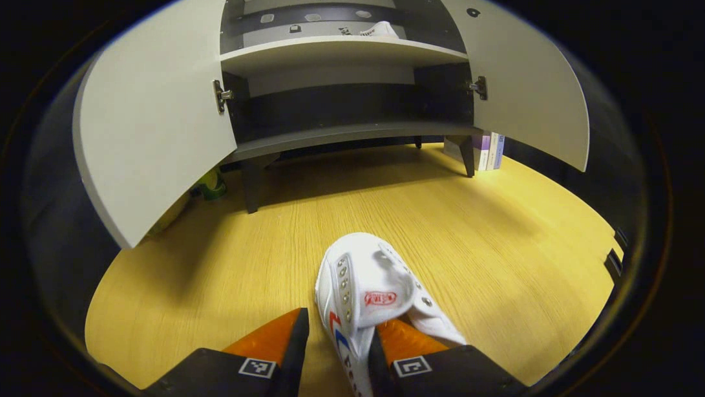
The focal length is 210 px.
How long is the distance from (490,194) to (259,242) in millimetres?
440

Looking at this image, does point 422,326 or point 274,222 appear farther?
point 274,222

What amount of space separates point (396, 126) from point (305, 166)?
28.9 cm

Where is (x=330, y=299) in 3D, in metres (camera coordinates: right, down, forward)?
(-0.017, 0.095, 0.152)

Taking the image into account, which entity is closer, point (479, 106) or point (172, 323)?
point (172, 323)

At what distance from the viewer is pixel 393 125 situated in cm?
35.5

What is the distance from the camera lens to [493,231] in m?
0.264

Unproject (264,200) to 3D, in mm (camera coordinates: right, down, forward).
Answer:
(-179, 3, 396)

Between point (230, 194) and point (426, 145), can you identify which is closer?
point (230, 194)

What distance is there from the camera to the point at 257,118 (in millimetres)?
502

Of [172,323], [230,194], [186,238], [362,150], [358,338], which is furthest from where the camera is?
[362,150]

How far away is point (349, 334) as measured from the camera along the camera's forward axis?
0.110 m

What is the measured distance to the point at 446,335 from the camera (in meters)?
0.107

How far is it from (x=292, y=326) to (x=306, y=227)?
0.210 meters

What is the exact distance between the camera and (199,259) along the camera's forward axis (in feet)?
0.806

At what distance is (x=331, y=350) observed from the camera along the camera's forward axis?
0.456 feet

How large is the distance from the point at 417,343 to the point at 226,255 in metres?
0.286

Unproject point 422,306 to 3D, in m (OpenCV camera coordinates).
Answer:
(0.058, 0.093, 0.134)

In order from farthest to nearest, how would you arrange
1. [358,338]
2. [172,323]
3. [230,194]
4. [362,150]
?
[362,150], [230,194], [172,323], [358,338]

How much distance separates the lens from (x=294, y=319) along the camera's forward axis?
11.8cm

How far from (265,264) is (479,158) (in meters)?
0.527

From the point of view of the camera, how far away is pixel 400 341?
9.1cm

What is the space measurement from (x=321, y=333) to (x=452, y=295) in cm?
14.4
